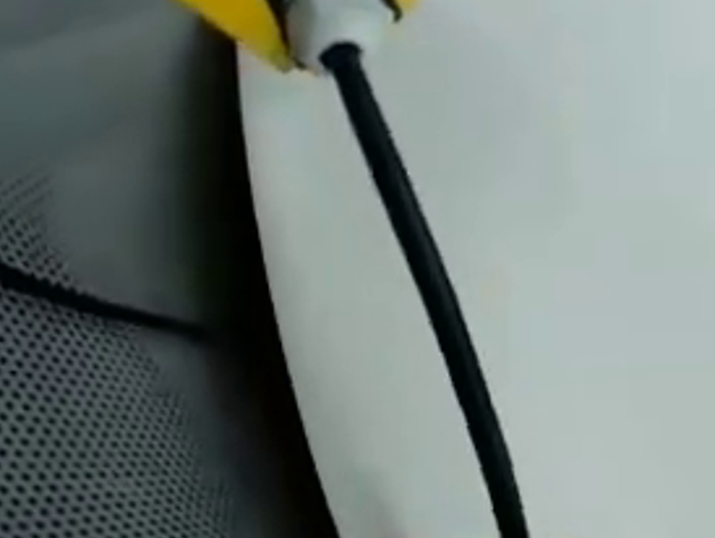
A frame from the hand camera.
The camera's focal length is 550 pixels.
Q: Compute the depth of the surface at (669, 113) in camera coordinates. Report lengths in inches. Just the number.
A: 9.2
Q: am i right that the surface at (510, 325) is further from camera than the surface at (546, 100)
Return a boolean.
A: False
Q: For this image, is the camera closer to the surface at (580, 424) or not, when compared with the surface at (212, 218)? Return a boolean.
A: True
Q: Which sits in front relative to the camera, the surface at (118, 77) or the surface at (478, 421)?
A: surface at (478, 421)
